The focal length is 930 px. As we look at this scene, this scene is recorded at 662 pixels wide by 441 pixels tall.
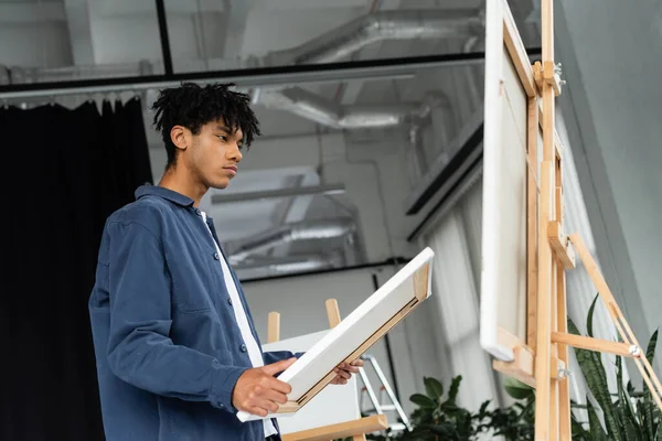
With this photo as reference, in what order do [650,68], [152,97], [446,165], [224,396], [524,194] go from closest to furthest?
[224,396] < [524,194] < [650,68] < [152,97] < [446,165]

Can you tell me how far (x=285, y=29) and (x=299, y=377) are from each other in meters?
3.25

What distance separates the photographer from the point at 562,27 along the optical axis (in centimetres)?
429

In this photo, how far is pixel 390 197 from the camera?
24.2ft

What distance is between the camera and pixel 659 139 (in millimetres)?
3686

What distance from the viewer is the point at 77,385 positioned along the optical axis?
3953 millimetres

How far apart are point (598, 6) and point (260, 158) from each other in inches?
121

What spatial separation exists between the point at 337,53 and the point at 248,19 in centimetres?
44

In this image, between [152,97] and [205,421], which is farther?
[152,97]

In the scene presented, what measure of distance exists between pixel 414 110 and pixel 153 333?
4890mm

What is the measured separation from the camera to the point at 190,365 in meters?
1.27

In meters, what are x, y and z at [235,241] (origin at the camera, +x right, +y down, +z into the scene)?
(-0.79, 0.18, 7.64)

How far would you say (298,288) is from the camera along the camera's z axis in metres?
8.21

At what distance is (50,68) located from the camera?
4242 millimetres

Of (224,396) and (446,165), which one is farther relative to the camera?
(446,165)

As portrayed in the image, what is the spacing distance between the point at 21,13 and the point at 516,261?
340cm

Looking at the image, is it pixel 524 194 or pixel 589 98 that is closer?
pixel 524 194

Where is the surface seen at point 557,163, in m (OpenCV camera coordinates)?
(0.47, -0.12, 1.92)

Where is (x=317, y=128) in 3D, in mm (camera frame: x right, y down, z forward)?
(-95, -632, 6352)

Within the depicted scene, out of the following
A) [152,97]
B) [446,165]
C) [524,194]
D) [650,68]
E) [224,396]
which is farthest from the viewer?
[446,165]

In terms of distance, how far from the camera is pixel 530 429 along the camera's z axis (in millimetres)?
4699

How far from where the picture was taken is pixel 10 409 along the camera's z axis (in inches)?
153

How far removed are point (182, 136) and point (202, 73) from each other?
7.78 ft
